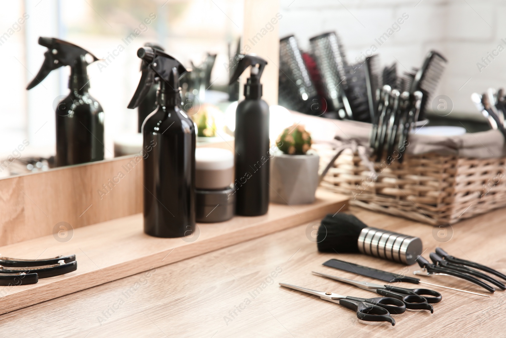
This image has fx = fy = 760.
Estimate depth: the black hair clip located at (x=447, y=272). Answer in a sentence. -> The black hair clip located at (x=447, y=272) sits 849 millimetres from the camera.
If you stretched a string from the black hair clip located at (x=447, y=272) straight to the black spray bottle located at (x=166, y=149), how long would it be? Answer in a sentence. -> The 3D distance between the black hair clip located at (x=447, y=272) and the black spray bottle located at (x=166, y=149) comes to 348 millimetres.
Find the depth of the surface at (x=49, y=232). Answer in a sentence. -> The range from the camera to the surface at (x=49, y=232) is 910 millimetres.
